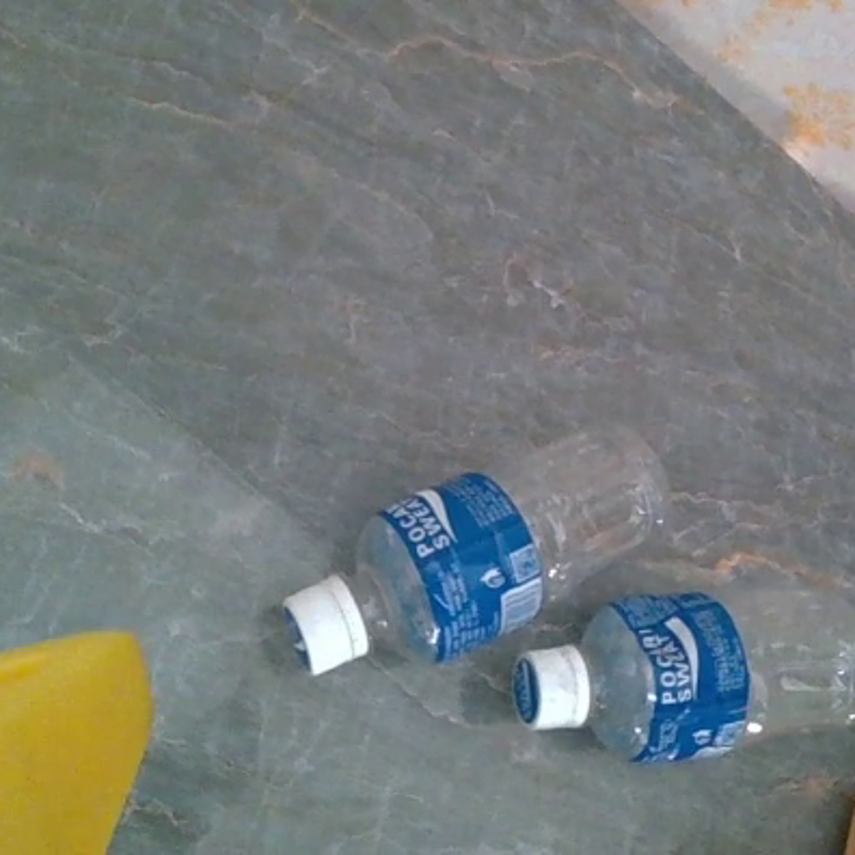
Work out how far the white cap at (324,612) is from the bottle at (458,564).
50 mm.
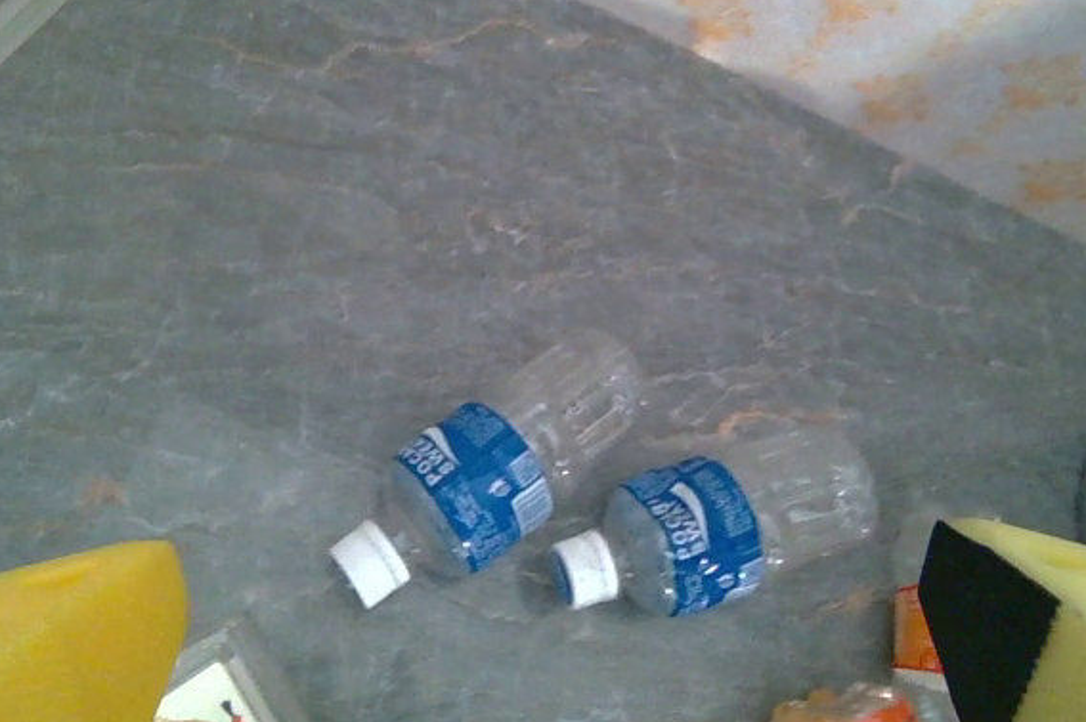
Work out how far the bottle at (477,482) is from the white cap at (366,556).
53 mm.
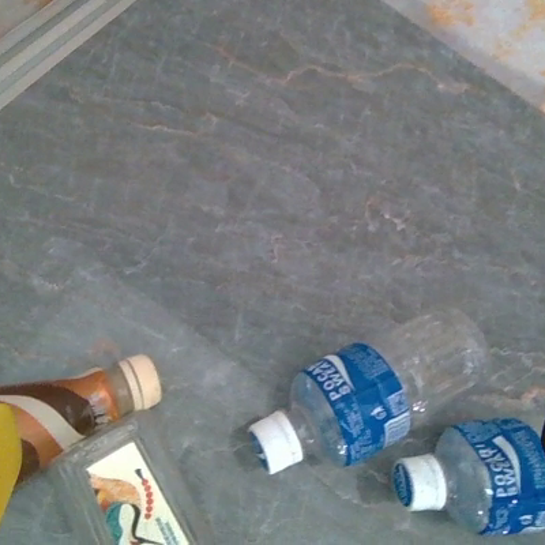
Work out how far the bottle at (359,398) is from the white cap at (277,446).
54 mm.
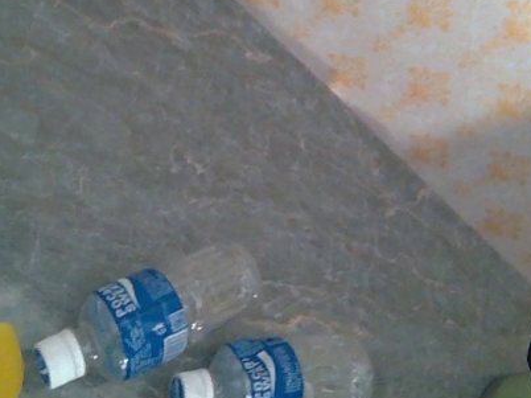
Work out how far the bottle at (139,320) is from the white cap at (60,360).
51 mm.
